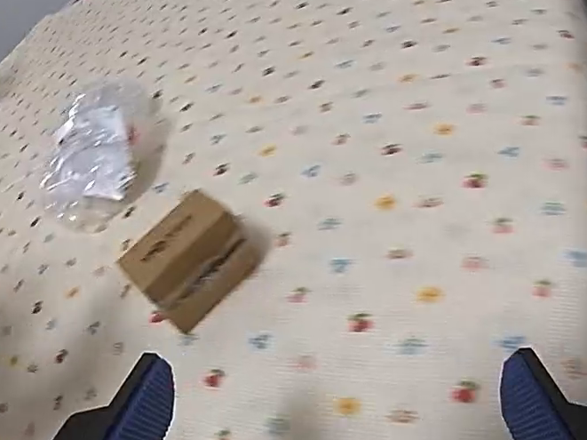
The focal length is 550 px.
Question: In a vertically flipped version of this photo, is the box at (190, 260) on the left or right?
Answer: left

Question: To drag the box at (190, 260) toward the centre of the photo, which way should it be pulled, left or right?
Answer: right

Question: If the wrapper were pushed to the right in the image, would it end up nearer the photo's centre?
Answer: yes

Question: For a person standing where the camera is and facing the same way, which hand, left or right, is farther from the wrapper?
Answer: right

